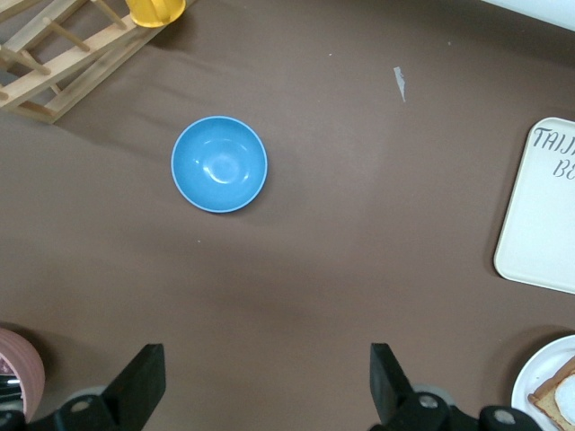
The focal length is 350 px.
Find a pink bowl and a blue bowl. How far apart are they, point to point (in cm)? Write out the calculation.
Pink bowl: pixel (19, 354), depth ≈ 49.4 cm
Blue bowl: pixel (218, 156), depth ≈ 52.2 cm
Difference in the image plane ≈ 40.1 cm
Depth difference = 52.2 − 49.4 = 2.8 cm
Straight-line distance = √(difference in the image plane² + depth difference²) = √(40.1² + 2.8²) = 40.2 cm
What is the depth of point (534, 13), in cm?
53.7
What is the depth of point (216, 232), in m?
0.549
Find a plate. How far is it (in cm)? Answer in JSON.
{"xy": [544, 364], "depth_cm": 56.9}
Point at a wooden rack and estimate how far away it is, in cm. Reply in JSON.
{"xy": [96, 56], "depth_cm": 46.5}
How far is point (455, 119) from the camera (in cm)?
54.1
